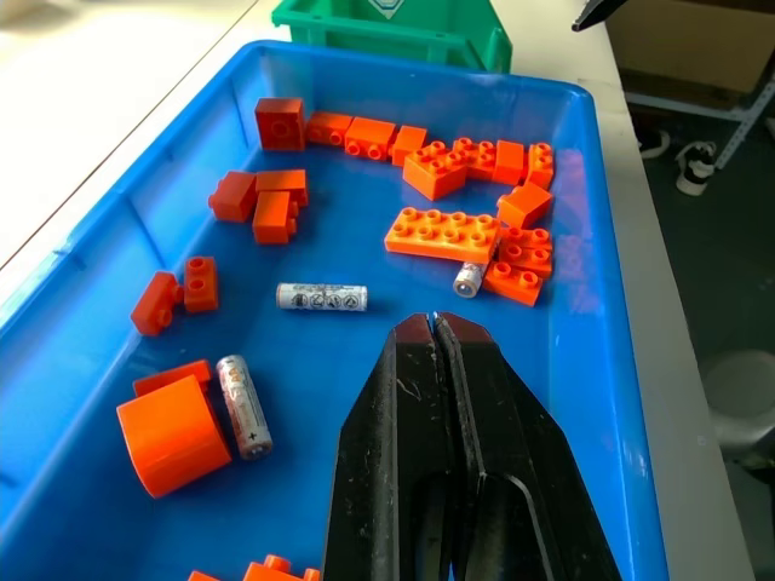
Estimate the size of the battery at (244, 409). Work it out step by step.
Physical span ≈ 4.5 cm
Opposite edges: (230, 356), (258, 456)
Span in pixels = sqrt((258 - 230)^2 + (456 - 356)^2) = 104 px
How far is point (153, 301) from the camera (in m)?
0.224
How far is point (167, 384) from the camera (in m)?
0.195
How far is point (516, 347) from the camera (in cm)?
23.3
